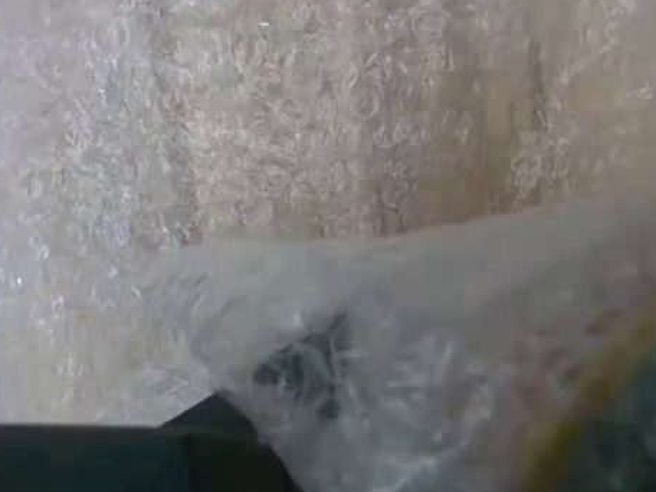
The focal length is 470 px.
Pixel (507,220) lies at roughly 116 millimeters from the camera.
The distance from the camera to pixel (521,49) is 117 millimeters.
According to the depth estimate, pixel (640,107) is 118 millimeters from the camera.
